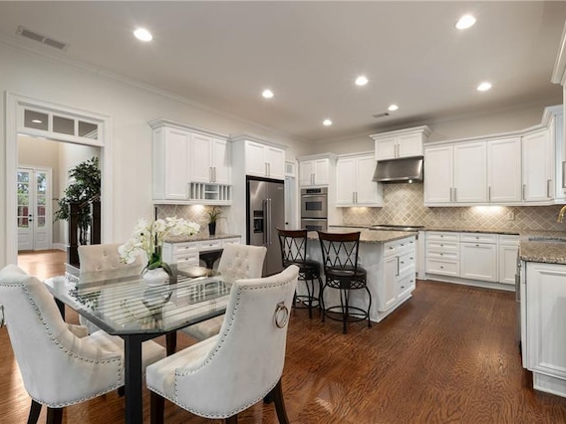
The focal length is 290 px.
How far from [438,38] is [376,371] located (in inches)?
128

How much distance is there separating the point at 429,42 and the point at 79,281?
392 centimetres

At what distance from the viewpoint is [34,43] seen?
3.20 m

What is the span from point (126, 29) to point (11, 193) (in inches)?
83.4

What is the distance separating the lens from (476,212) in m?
5.18

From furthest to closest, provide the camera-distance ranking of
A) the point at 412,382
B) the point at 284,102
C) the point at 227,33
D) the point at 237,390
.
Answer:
1. the point at 284,102
2. the point at 227,33
3. the point at 412,382
4. the point at 237,390

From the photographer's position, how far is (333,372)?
225 centimetres

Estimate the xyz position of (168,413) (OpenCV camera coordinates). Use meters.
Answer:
(-0.70, 1.24, 1.82)

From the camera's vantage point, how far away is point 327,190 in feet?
21.6

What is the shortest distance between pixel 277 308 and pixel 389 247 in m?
2.36

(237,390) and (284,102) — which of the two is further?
(284,102)

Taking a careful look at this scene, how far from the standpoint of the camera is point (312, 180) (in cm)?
681

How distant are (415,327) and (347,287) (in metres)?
0.89

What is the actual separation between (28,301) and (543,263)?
289 cm

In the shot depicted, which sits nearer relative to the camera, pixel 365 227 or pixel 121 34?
pixel 121 34

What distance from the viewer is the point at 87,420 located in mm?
1758

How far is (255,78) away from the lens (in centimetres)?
396

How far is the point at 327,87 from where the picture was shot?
4221 millimetres

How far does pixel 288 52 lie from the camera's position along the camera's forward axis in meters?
3.29

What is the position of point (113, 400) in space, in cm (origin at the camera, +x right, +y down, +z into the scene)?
(-111, 124, 194)

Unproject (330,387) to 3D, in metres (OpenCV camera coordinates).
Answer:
(0.34, 1.25, 2.06)

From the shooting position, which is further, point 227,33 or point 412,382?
point 227,33

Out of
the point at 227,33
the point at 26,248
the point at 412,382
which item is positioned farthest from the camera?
the point at 26,248
